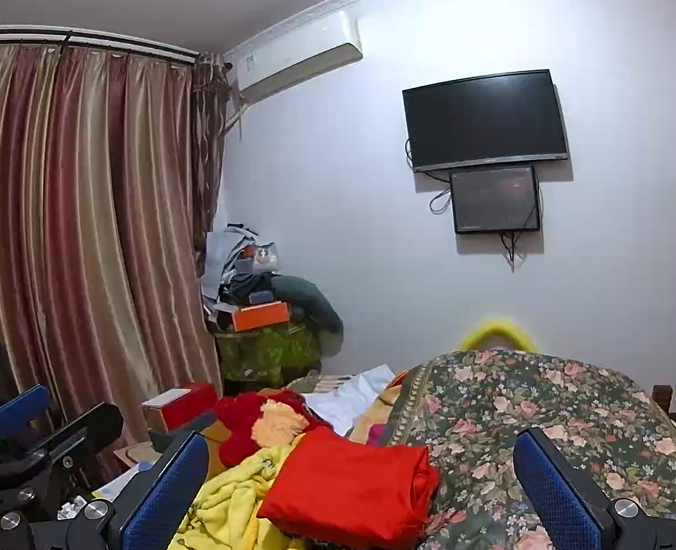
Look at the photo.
### Which is the closer of the two, the spot at pixel (523,285) or the spot at pixel (235,264)? Format: JSON
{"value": "spot at pixel (523,285)"}

### Distance of the spot at pixel (404,494) from the lens? Use feet. Format: JSON
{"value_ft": 1.5}

### Report the depth value at the spot at pixel (189,277). Use feet. Format: JSON
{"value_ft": 6.6}

### is the camera less than 8 feet away from the spot at pixel (666,367)
Format: JSON
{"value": true}

